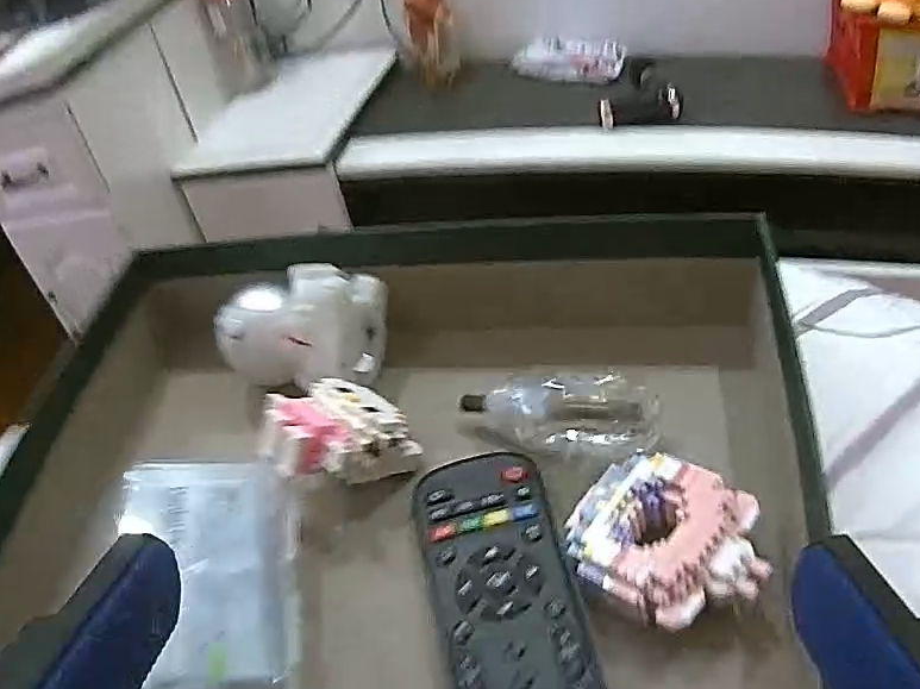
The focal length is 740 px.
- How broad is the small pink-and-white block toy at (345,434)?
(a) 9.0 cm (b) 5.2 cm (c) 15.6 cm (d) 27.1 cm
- (b)
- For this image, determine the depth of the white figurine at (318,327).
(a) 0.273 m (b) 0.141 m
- (a)
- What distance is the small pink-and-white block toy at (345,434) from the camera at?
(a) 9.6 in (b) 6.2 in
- (a)
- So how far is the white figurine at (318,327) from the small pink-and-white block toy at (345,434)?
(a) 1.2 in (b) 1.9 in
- (b)
